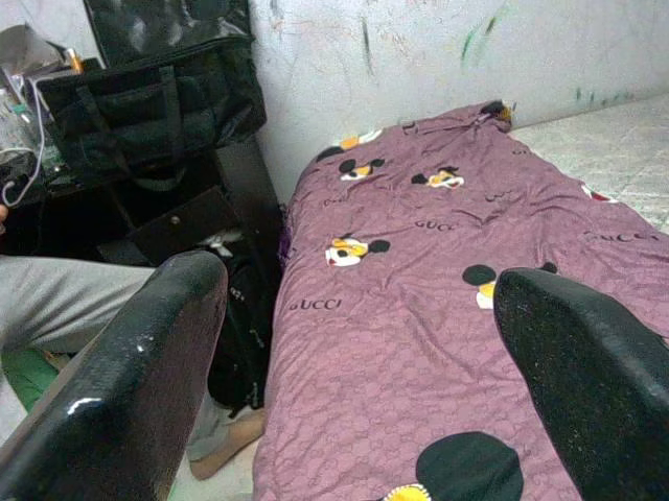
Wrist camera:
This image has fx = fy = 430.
**Which one is more in the foreground, the spot at [329, 396] or the black bag at [158, 104]? Answer in a sentence.**
In this photo, of the spot at [329, 396] and the black bag at [158, 104], the one closer to the camera is the spot at [329, 396].

**Would you say the spot at [49, 261] or the spot at [144, 179] is farther from the camera? Answer in a sentence.**
Between the spot at [49, 261] and the spot at [144, 179], the one lying at greater depth is the spot at [144, 179].

**How much further from the camera does the spot at [346, 42] appear to be than the spot at [58, 89]? [cm] Answer in a sentence.**
With the spot at [58, 89] set to zero depth, the spot at [346, 42] sits at 30.5 cm.

